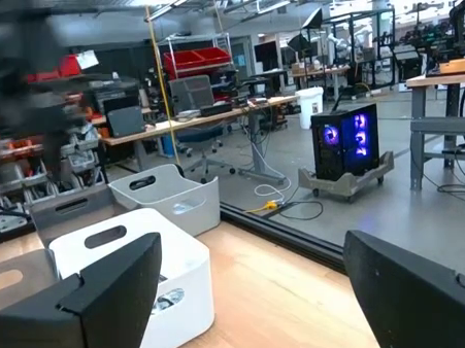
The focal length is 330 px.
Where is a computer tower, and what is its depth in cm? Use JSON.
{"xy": [344, 129], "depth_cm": 246.3}
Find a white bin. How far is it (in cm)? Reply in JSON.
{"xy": [157, 188], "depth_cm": 68.8}
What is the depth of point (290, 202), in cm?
255.8
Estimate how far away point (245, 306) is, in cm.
37.3
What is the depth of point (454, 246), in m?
1.71
